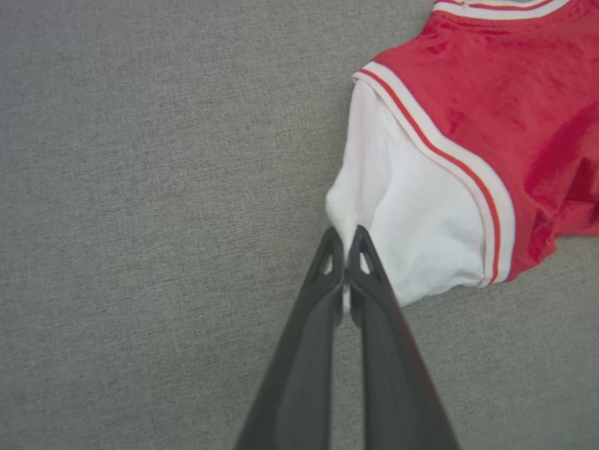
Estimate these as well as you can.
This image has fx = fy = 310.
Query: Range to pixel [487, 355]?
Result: 164 millimeters
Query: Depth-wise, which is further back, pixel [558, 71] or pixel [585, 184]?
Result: pixel [558, 71]
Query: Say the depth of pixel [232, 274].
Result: 169 millimeters
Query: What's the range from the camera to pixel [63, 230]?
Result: 176 millimeters
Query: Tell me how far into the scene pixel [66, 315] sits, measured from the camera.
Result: 170 millimeters
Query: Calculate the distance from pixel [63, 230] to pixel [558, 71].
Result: 307 millimeters
